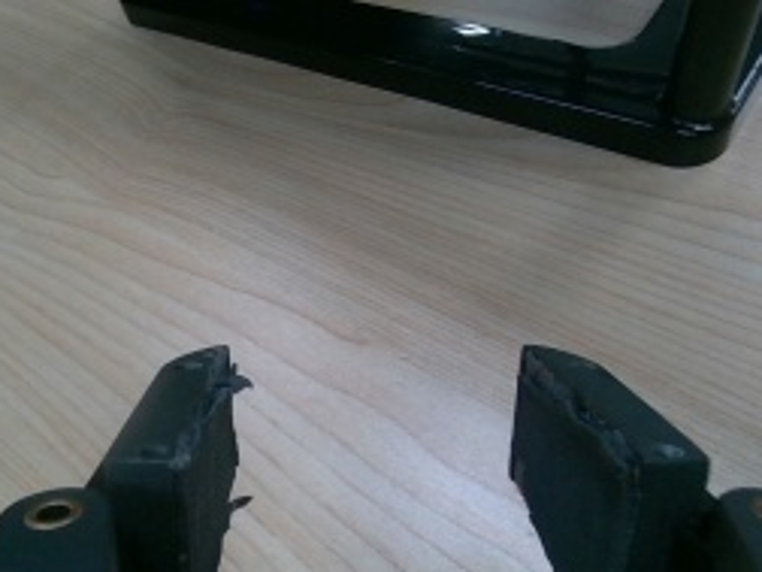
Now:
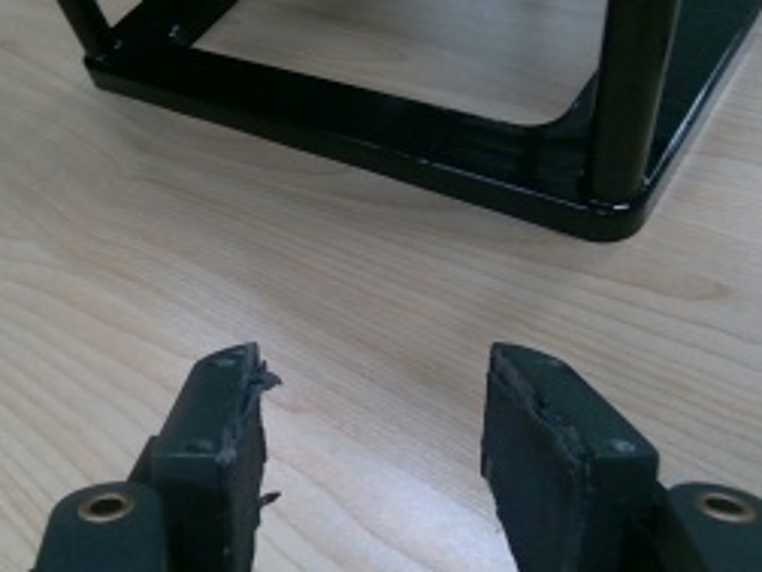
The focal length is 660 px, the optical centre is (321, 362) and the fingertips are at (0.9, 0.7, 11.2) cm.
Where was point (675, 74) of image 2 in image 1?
out of view
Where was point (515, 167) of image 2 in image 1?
[588, 91]
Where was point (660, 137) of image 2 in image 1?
[753, 53]
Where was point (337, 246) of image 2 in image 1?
[395, 177]
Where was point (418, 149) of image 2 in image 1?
[481, 75]
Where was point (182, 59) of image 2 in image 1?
out of view
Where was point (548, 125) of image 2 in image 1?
[624, 46]
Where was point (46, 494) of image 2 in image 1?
[99, 431]
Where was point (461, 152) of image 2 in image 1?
[527, 77]
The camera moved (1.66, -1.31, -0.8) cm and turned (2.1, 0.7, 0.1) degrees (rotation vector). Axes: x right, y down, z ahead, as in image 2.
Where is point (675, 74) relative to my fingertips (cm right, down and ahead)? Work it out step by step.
In image 1: out of view, so can't triangulate
Depth by eye ≈ 22.0 cm
Right of the camera = (x - centre x) × depth / focal length = (675 - 321) × 22.0 / 660 = 11.8 cm
Down from the camera = (y - centre y) × depth / focal length = (74 - 362) × 22.0 / 660 = -9.6 cm
Offset = (right, down, depth) - fingertips = (11.8, -9.6, 22.0) - (0.9, 0.7, 11.2) = (10.9, -10.3, 10.8) cm
Between the fingers? no
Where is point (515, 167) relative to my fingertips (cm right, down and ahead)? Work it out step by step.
In image 1: (588, 91)
Lens distortion: small
Corrected for the turn = (588, 91) rotated by (-2.1, -0.7, -0.1) degrees = (575, 120)
Parallax in x = 575 - 515 = 60 px
Pixels from centre = 575 - 321 = 254 px
Depth = (focal length × move right - pixels from centre × move ahead) / parallax = (660 × 1.66 - 254 × (-0.8)) / 60 = (1095.6 - (-203.2)) / 60 = 1298.8 / 60 = 21.6 cm
Right of the camera = (x - centre x) × depth / focal length = (515 - 321) × 21.6 / 660 = 6.3 cm
Down from the camera = (y - centre y) × depth / focal length = (167 - 362) × 21.6 / 660 = -6.4 cm
Offset = (right, down, depth) - fingertips = (6.3, -6.4, 21.6) - (0.9, 0.7, 11.2) = (5.4, -7.1, 10.4) cm
Between the fingers? no
